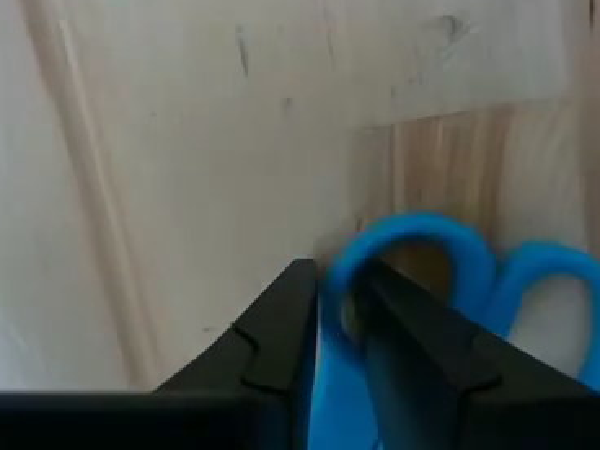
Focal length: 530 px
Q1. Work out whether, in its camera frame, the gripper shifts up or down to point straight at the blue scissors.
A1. Head down to aim at the blue scissors.

